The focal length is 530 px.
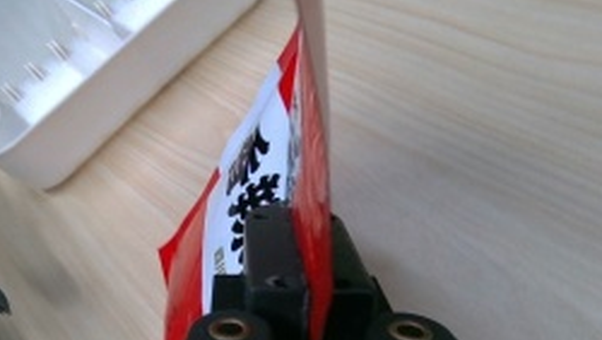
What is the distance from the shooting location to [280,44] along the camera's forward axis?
0.34 meters

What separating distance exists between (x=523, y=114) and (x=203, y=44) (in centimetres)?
20.2

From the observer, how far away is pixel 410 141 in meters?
0.27

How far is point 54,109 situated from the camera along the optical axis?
29.1cm

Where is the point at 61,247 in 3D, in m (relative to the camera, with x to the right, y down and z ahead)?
(-0.145, 0.046, 0.299)

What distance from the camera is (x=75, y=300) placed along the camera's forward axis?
0.27 meters

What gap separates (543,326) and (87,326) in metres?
0.21

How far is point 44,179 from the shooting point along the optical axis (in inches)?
12.34

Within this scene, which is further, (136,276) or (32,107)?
(32,107)

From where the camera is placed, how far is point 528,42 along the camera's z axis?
285 mm

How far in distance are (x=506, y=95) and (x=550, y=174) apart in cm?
5.0

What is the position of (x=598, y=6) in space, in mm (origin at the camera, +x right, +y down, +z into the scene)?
(146, -80, 285)

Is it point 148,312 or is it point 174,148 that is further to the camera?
point 174,148

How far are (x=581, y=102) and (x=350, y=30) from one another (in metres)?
0.14

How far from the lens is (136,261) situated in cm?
27.6

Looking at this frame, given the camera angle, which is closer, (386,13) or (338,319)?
(338,319)

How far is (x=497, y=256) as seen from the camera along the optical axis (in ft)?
0.73
